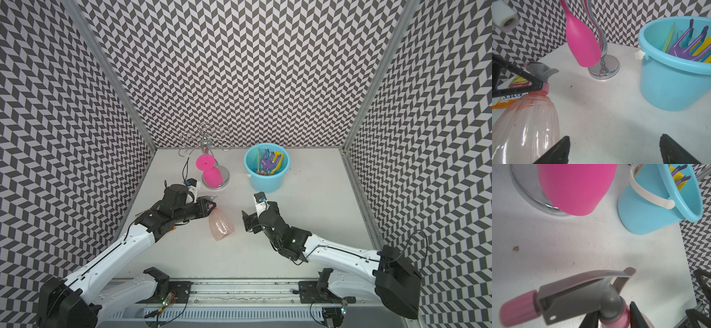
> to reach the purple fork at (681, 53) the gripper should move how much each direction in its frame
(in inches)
7.3 in right, 2.0 in up and 7.7 in forward
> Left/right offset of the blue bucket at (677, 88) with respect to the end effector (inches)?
5.0 in right
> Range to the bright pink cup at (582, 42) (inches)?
9.1 in
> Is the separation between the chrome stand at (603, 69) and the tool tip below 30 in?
yep
